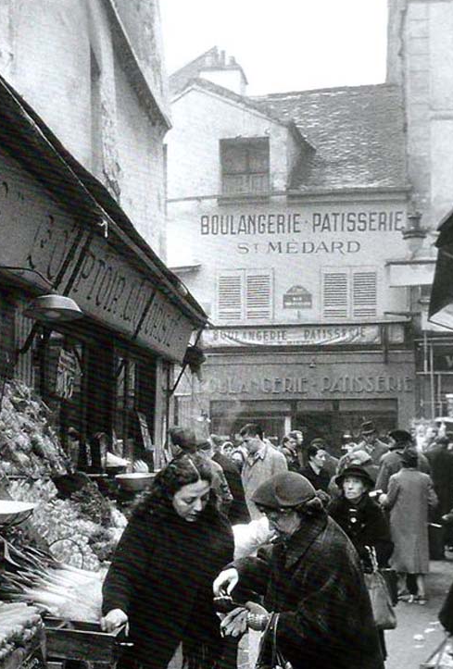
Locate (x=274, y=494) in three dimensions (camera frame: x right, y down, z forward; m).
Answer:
(0.22, 0.72, 4.23)

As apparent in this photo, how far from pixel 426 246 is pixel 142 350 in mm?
15976

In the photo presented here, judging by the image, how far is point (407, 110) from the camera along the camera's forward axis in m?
27.7

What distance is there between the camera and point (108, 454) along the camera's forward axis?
30.6ft

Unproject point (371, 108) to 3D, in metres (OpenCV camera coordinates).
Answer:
(4.67, -7.27, 31.00)

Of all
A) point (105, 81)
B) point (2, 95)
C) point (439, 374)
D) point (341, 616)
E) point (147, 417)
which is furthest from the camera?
point (439, 374)

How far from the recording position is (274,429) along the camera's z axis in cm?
2695

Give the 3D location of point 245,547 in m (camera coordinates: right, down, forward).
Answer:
(0.14, 1.65, 7.25)

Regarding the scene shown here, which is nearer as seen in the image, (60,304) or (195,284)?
(60,304)

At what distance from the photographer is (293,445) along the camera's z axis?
16.4 meters

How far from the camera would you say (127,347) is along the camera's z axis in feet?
38.4

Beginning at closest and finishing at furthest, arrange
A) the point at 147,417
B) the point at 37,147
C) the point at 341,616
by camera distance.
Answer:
the point at 341,616
the point at 37,147
the point at 147,417

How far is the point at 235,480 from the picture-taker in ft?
29.8

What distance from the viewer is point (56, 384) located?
8.38 m

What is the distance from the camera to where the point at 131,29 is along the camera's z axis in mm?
12897

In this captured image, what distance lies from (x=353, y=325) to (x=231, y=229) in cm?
471

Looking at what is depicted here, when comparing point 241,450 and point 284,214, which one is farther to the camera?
point 284,214

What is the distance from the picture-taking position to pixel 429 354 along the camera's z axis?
26039 millimetres

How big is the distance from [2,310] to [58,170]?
1.25 meters

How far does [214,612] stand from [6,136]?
3.06 metres

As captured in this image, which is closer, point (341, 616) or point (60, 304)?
point (341, 616)

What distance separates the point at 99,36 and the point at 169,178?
18.1m

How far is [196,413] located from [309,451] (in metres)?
11.4
